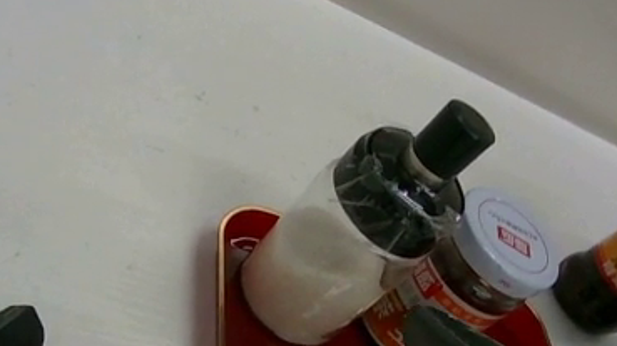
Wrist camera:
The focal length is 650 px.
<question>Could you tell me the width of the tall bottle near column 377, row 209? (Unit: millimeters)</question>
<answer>58</answer>
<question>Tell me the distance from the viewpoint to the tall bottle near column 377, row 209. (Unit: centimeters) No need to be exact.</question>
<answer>27</answer>
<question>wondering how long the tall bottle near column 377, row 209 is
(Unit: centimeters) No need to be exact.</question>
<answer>14</answer>
